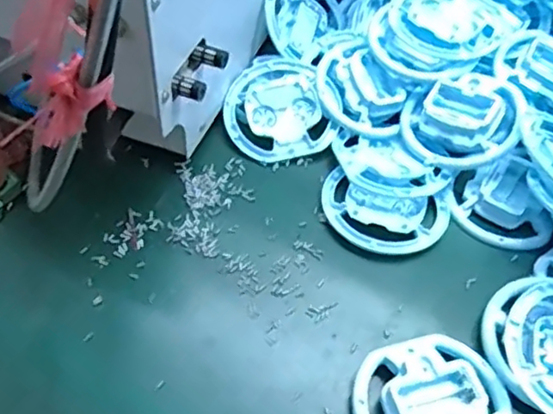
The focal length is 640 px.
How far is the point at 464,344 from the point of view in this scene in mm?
454

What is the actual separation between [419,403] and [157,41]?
0.965 feet

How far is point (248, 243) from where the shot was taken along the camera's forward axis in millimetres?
516

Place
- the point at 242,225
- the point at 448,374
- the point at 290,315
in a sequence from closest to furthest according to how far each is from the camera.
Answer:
the point at 448,374 < the point at 290,315 < the point at 242,225

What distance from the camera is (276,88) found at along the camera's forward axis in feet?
1.962

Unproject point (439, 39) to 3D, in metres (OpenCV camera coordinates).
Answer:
(0.147, -0.152, 0.578)

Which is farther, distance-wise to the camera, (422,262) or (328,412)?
(422,262)

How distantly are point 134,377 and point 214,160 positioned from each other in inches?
8.17

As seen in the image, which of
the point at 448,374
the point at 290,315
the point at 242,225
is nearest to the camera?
the point at 448,374

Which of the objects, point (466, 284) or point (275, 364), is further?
point (466, 284)

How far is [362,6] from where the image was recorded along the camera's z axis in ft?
2.150

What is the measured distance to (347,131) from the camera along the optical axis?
1.903ft

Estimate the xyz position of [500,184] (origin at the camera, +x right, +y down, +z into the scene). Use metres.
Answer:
(0.192, -0.020, 0.551)

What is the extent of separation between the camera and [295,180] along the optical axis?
0.560 metres

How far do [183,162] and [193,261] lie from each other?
102 mm

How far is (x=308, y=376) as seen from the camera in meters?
0.448

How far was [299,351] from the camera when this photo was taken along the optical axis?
0.460 m

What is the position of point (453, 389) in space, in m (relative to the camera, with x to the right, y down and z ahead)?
(0.117, 0.121, 0.423)

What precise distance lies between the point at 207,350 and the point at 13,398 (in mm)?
134

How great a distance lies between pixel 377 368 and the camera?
0.448 m

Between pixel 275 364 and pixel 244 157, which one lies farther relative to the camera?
pixel 244 157

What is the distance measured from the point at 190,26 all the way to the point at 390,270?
24.2cm

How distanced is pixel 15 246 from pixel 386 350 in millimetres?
295
